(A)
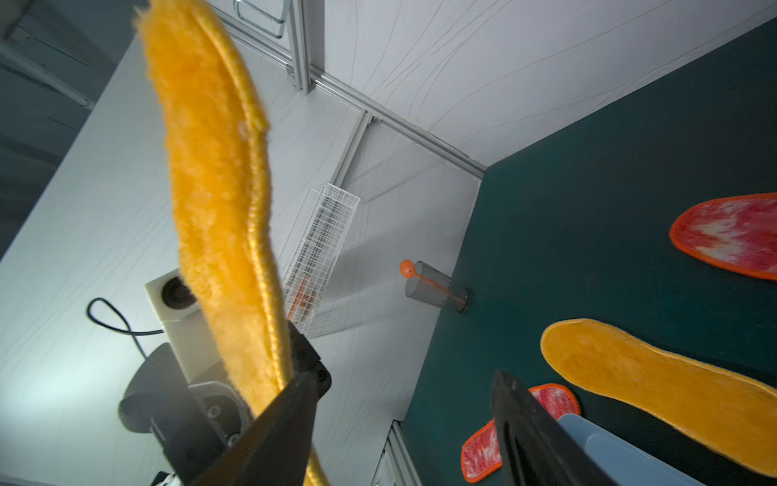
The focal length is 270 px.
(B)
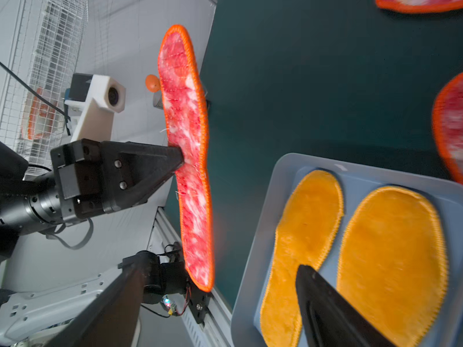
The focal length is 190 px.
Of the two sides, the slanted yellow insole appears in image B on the right.
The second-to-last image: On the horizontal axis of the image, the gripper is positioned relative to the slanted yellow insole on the left.
